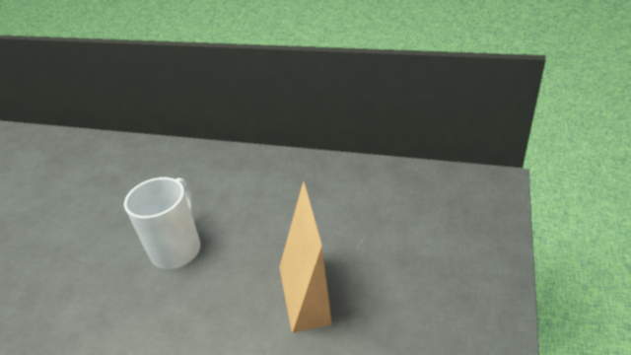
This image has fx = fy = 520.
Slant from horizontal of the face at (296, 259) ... 71 deg
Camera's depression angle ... 40 deg
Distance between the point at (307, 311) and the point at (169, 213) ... 26.5 centimeters
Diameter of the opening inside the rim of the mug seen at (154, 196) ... 8.9 centimeters
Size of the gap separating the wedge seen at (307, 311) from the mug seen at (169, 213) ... 15.2 centimeters
